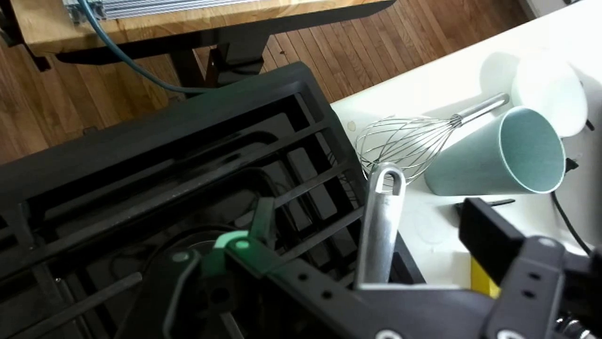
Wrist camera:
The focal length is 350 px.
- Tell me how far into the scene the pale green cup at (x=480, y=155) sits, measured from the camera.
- 34 cm
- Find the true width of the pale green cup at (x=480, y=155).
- 8 cm
